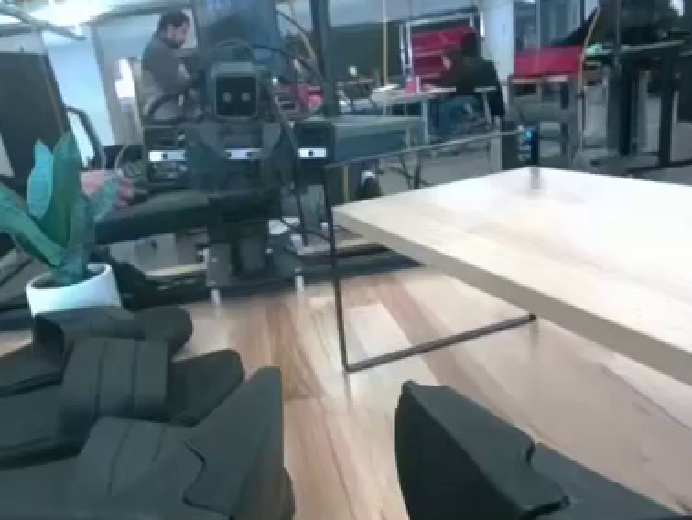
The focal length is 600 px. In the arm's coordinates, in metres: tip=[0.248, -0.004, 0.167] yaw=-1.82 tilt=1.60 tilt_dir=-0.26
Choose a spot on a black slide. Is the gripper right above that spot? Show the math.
Black slide: at (17, 431)
Spot straight below the gripper: below the picture
Error right in the picture ≈ -0.228 m
Error up in the picture ≈ 0.290 m
Picture right, in the arm's axes = (cos(yaw), sin(yaw)) = (cos(-1.82), sin(-1.82)) = (-0.247, -0.969)
Picture up, in the arm's axes = (-sin(yaw), cos(yaw)) = (0.969, -0.247)
Move = error right × picture right + error up × picture up = -0.228 × (-0.247, -0.969) + 0.290 × (0.969, -0.247) = (0.337, 0.149) m
New position = tip + move = (0.248, -0.004) + (0.337, 0.149) = (0.585, 0.145) m
Length of the move = √(0.337² + 0.149²) = 0.368 m
Lined up (within 0.02 m)? 0.368 ≥ 0.02, so no
